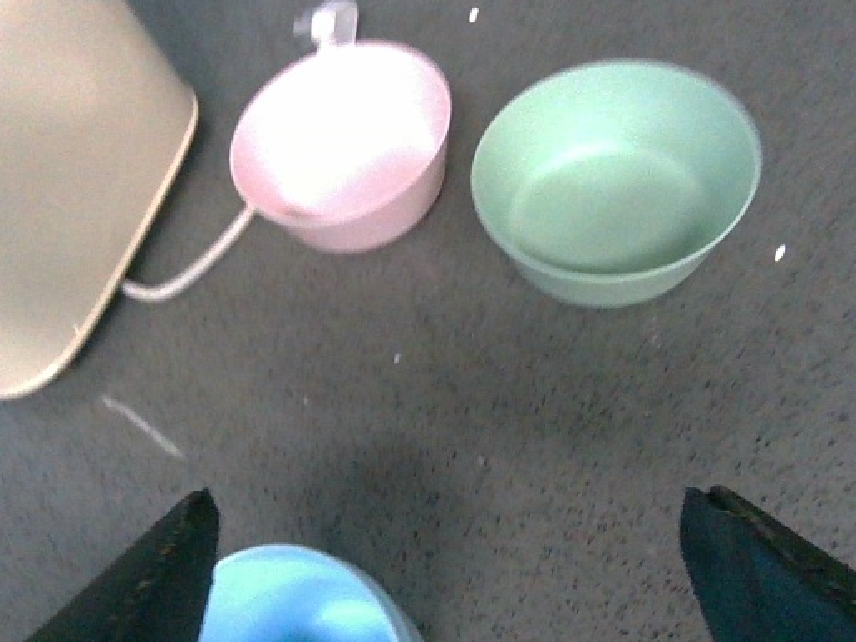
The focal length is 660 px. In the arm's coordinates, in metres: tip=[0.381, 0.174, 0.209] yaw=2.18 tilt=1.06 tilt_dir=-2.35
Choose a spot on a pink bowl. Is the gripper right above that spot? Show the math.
Pink bowl: pixel (339, 140)
Spot straight below the gripper: (533, 637)
Gap right in the image ≈ -0.082 m
Gap up in the image ≈ 0.266 m
Image right, in the arm's axes = (cos(yaw), sin(yaw)) = (cos(2.18), sin(2.18)) = (-0.572, 0.820)
Image up, in the arm's axes = (-sin(yaw), cos(yaw)) = (-0.820, -0.572)
Move = gap right × image right + gap up × image up = -0.082 × (-0.572, 0.820) + 0.266 × (-0.820, -0.572) = (-0.171, -0.219) m
New position = tip + move = (0.381, 0.174) + (-0.171, -0.219) = (0.210, -0.045) m
Distance to move = √((-0.171)² + (-0.219)²) = 0.278 m
Lined up (within 0.02 m)? 0.278 ≥ 0.02, so no
